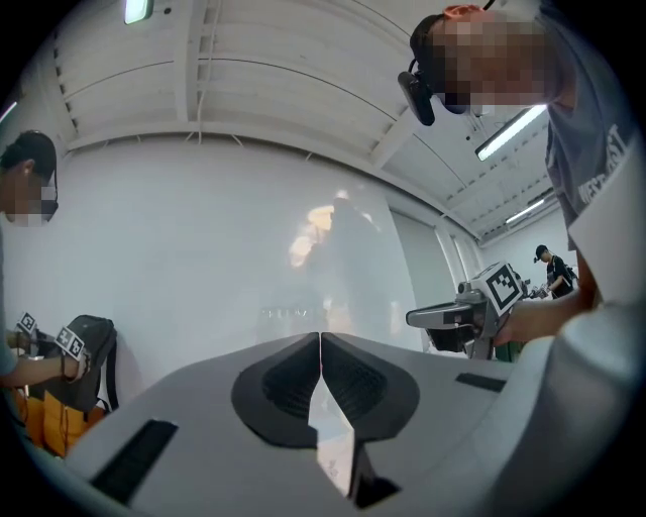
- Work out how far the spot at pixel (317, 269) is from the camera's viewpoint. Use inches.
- 37.8 in.
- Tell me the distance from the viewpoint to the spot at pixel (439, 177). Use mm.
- 1813 mm.
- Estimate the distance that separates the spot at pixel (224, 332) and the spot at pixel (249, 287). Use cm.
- 26.4 cm.
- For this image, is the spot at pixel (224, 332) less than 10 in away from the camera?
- No.
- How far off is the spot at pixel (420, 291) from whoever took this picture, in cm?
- 153.7 cm.
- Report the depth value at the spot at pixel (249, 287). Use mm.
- 758 mm.
